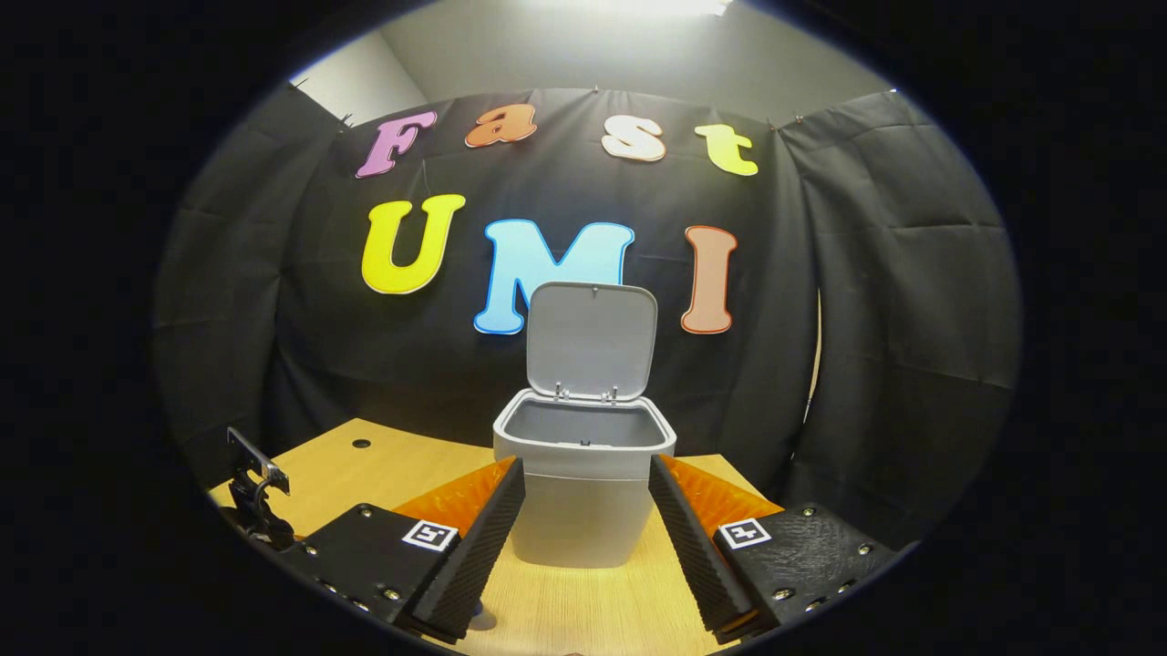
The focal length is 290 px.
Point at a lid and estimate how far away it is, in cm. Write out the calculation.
Pixel: (589, 320)
Edges: (527, 336), (652, 345)
Apparent size = sqrt((652 - 527)^2 + (345 - 336)^2) = 125 px
True size ≈ 18.9 cm
Distance = focal length * true size / apparent size = 290 * 18.9 / 125 = 43.8 cm
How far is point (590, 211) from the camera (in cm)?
62.1
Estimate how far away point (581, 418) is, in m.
0.438
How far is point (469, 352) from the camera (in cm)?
63.4
